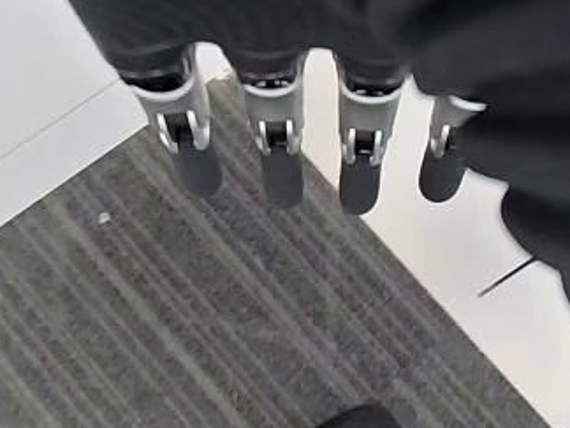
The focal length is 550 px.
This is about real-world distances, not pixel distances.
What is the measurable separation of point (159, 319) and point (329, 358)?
0.636ft

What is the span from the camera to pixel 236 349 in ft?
1.99

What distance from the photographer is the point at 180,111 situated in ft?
0.52

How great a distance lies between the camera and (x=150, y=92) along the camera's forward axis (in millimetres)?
147

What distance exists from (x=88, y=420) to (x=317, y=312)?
26.9 centimetres

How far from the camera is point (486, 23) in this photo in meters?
0.07

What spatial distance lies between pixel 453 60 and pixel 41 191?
2.203 ft

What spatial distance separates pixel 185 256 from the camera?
2.128ft

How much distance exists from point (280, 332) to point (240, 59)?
49.7cm

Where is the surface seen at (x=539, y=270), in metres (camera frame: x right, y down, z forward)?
(0.240, 0.050, 0.493)

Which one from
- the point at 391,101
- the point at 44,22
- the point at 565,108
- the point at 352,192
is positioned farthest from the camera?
the point at 44,22

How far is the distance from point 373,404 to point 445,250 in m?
0.19

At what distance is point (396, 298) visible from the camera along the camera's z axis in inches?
23.88

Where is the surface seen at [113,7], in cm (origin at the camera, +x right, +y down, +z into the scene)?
(-2.7, -3.2, 10.3)

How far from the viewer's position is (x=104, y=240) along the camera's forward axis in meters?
0.66

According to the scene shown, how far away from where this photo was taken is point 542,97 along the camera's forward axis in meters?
0.07

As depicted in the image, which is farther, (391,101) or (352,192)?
(352,192)

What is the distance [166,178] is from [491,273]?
15.16 inches

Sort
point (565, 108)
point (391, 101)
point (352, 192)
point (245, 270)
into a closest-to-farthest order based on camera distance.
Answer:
1. point (565, 108)
2. point (391, 101)
3. point (352, 192)
4. point (245, 270)

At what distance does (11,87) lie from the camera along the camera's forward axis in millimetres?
549

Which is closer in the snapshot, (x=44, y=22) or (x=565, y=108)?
(x=565, y=108)

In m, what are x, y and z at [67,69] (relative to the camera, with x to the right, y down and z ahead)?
(-0.191, -0.124, 0.567)
